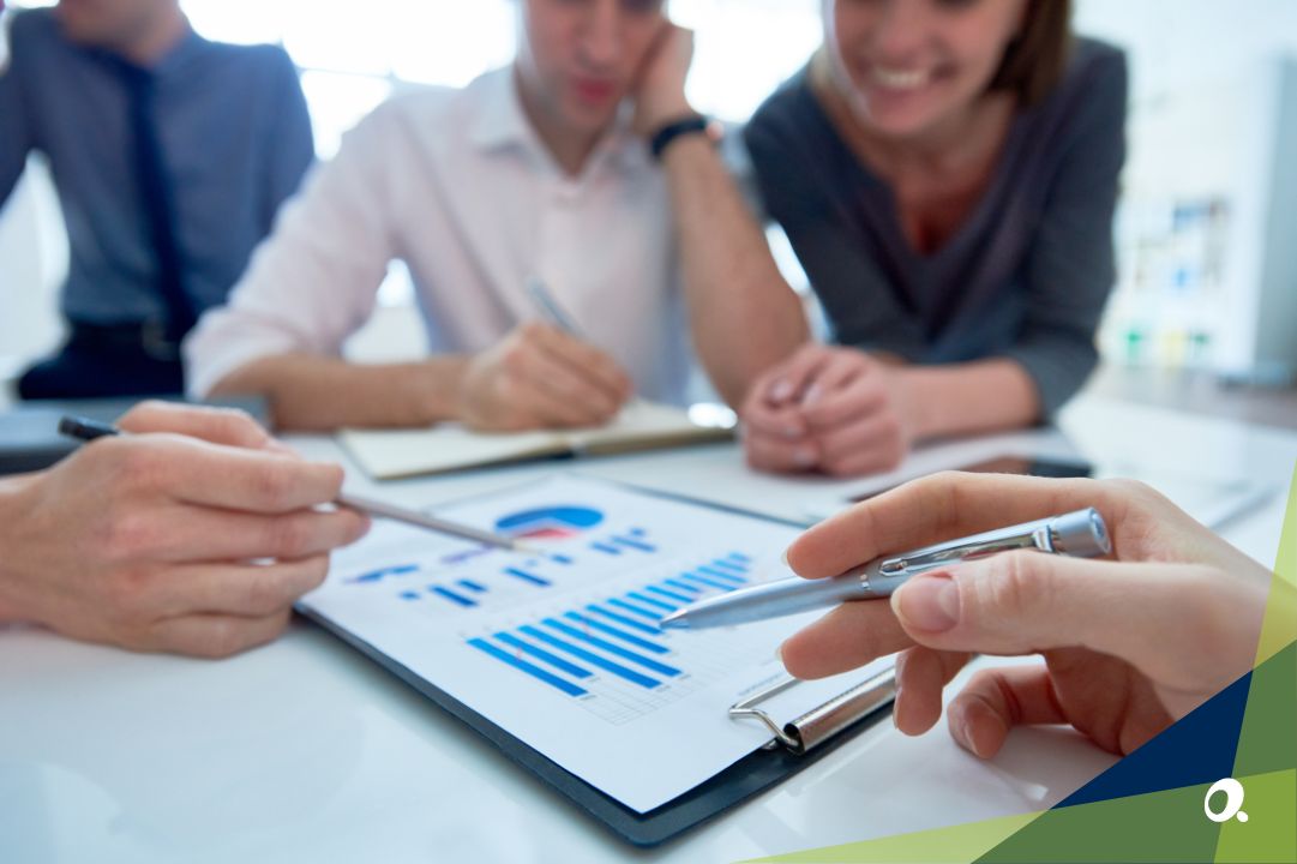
Distance from camera to the surface at (119, 563): does it exceed 16 cm?
Yes
Distance from camera to the white chart document seen at (582, 627): does it exceed 60 cm?
No
Distance from camera to the surface at (151, 468): does it exceed 65 cm?
No
Distance from camera to the surface at (900, 533): does it exceed 17 cm?
Yes
Distance from camera to the surface at (246, 505): does it exceed 90 cm?
No
